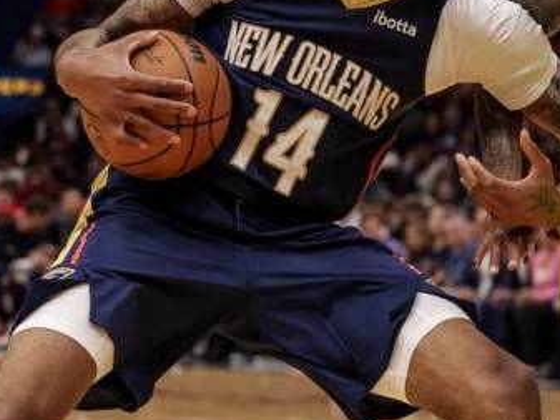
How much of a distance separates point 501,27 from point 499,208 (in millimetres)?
500

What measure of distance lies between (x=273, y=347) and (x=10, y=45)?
23706 millimetres

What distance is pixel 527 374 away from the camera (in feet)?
16.6

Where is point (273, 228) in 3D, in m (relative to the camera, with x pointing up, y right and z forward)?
(-0.05, -0.02, 5.42)

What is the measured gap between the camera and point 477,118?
19.2 feet

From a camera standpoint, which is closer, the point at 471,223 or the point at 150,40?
the point at 150,40

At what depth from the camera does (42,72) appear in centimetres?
2658

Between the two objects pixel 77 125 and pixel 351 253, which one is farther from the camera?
pixel 77 125

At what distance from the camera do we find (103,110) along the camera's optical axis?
5145 millimetres

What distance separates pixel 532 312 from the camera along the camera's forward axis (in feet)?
53.8

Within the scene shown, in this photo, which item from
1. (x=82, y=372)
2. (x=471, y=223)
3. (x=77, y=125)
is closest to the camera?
(x=82, y=372)

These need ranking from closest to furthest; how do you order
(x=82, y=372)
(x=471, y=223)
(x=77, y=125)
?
1. (x=82, y=372)
2. (x=471, y=223)
3. (x=77, y=125)

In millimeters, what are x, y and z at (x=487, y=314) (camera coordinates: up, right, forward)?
(-872, 1731, 16668)

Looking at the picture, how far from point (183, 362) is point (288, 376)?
1.84 meters

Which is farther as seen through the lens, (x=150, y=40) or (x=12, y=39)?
(x=12, y=39)

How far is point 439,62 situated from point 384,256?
57 centimetres

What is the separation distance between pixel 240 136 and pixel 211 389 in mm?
9415

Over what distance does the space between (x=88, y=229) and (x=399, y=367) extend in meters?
0.95

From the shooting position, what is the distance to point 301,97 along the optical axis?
17.8ft

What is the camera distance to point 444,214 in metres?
17.2

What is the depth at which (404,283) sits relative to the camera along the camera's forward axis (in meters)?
5.32

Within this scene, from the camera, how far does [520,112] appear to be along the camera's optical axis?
19.0ft

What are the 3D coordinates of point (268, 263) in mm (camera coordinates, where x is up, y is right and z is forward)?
(-142, -31, 5328)
